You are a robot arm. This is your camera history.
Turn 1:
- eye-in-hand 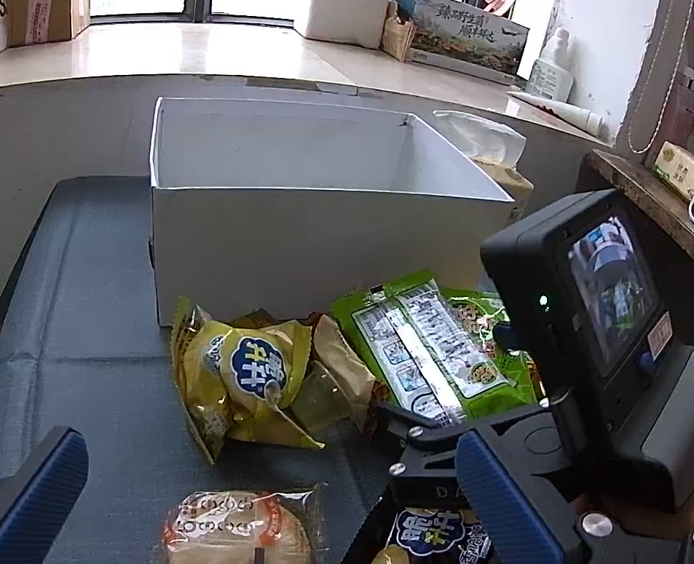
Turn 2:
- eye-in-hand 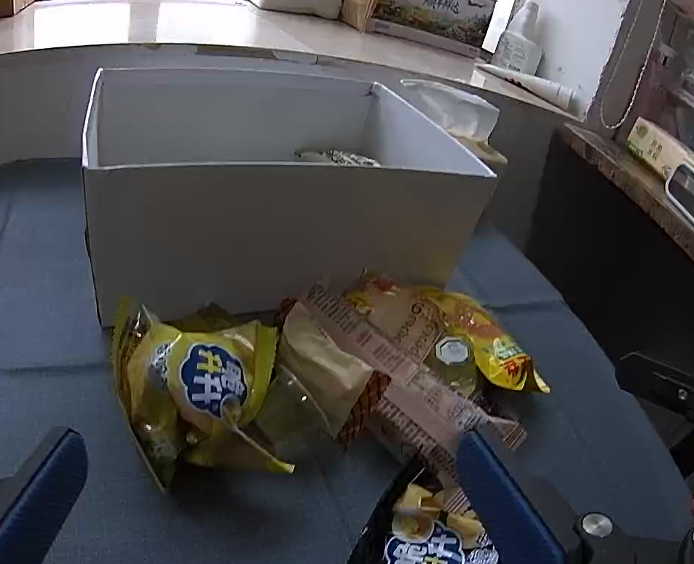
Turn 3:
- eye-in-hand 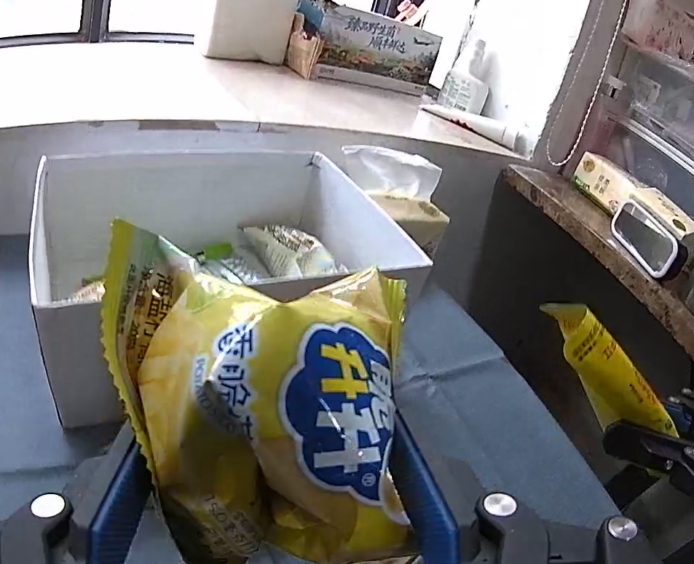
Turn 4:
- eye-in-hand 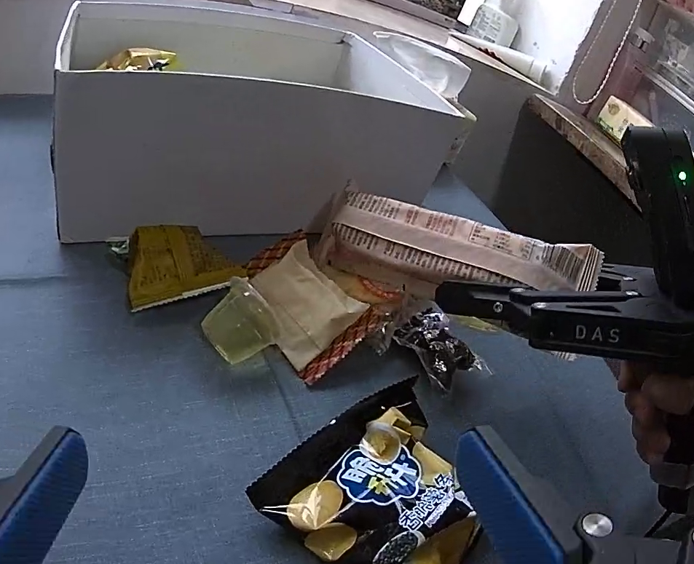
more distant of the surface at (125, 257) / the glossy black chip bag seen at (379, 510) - the surface at (125, 257)
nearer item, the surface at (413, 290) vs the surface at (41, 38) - the surface at (413, 290)
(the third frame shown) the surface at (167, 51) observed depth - 73.9 centimeters
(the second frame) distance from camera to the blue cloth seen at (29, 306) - 25.8 centimeters
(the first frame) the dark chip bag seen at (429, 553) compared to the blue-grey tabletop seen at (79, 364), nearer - the dark chip bag
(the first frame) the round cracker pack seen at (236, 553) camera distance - 19.2 centimeters
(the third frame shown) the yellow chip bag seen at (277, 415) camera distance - 8.1 centimeters
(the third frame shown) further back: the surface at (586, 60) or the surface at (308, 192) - the surface at (586, 60)
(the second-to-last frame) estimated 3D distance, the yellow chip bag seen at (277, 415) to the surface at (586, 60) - 88.0 centimeters
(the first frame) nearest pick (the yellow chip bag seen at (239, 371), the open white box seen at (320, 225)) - the yellow chip bag
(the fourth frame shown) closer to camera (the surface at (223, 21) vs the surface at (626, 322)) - the surface at (626, 322)
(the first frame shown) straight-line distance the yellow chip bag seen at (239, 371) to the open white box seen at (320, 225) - 12.4 centimeters
